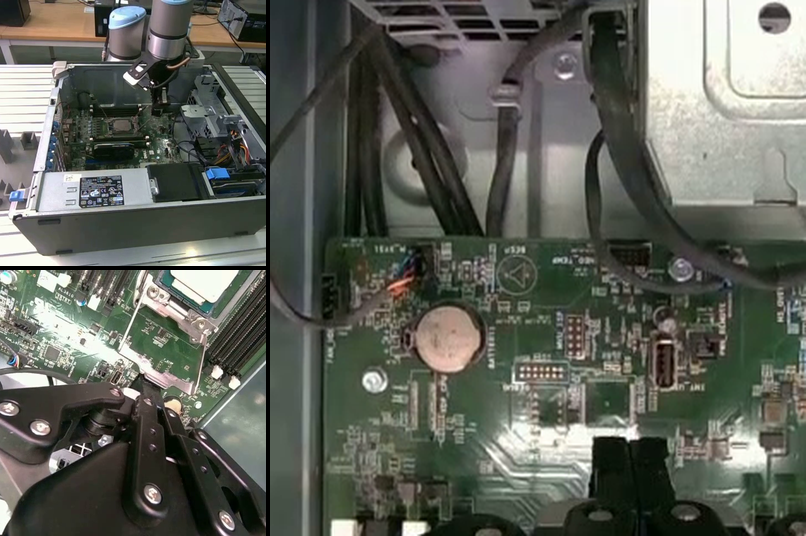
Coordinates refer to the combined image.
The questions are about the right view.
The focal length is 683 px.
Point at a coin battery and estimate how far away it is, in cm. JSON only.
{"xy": [449, 336], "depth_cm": 20.4}
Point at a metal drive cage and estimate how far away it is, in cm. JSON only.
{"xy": [777, 43], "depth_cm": 12.8}
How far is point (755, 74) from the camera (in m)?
0.13
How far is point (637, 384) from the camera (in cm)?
20.9
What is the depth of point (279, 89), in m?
0.18
